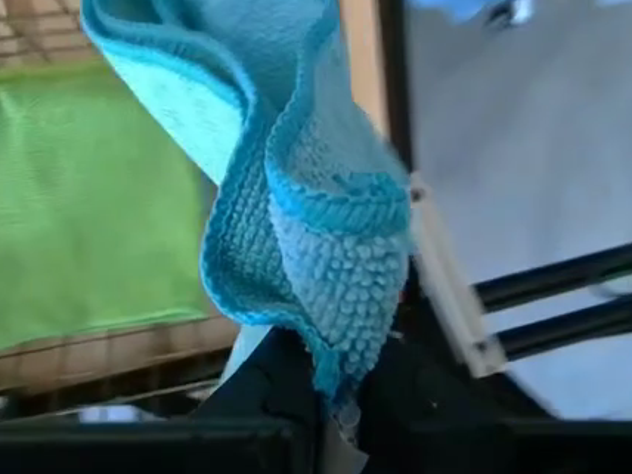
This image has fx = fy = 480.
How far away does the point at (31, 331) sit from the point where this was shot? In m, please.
Approx. 0.290 metres

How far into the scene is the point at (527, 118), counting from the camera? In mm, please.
Approx. 1052 millimetres

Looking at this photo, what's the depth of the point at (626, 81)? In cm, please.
Approx. 105.6 centimetres

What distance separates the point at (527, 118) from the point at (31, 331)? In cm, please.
Approx. 103.8 centimetres

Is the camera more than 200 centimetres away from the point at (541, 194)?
No

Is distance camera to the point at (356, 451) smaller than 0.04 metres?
No

